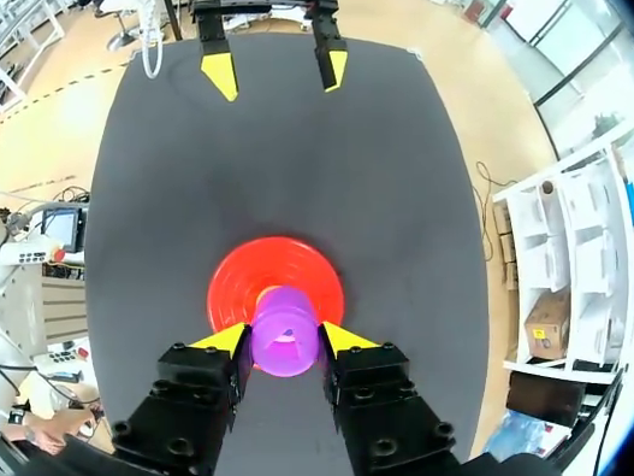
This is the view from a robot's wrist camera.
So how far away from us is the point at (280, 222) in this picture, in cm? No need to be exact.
33

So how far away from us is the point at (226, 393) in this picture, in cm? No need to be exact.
8

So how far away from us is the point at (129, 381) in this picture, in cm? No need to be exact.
25

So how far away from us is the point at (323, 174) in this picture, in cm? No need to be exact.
35

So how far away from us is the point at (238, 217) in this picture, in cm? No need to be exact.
32

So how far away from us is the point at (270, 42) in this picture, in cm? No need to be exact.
39

